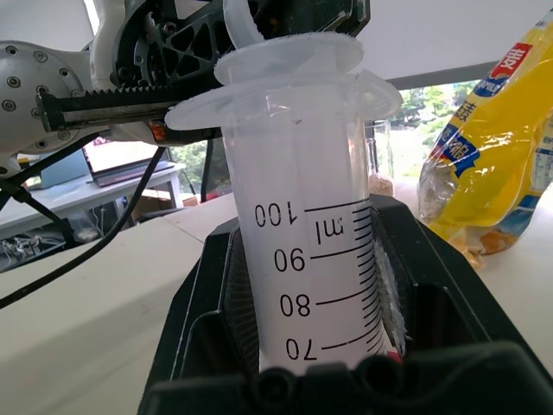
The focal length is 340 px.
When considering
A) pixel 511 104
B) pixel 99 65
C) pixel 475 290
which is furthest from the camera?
pixel 511 104

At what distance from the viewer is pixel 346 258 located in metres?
0.075

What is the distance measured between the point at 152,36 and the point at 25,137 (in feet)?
0.369

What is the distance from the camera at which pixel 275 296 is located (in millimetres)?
78

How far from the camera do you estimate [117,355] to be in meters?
0.265

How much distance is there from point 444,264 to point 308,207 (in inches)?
1.12

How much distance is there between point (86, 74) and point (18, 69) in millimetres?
32

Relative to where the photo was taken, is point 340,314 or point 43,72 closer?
point 340,314

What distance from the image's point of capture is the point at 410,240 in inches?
2.73

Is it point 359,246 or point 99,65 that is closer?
point 359,246

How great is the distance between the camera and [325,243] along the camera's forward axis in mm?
74

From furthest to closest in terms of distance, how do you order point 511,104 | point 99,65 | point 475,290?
point 511,104 > point 99,65 > point 475,290

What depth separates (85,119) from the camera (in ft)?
0.331

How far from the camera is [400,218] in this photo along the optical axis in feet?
0.249

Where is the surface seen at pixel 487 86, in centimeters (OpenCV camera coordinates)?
(17.5, -9.7, 27.4)

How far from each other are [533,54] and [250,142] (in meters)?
0.280

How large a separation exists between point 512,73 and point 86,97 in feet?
0.954

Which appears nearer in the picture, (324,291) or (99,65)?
(324,291)

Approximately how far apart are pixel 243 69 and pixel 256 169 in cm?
2.2

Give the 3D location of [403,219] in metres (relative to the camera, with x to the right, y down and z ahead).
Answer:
(0.029, 0.003, 0.076)

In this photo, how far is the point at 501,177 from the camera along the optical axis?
24.6cm

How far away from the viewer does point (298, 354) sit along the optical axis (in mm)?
78

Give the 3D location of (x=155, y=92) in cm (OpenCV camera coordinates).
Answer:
(-3.8, -3.6, 10.9)
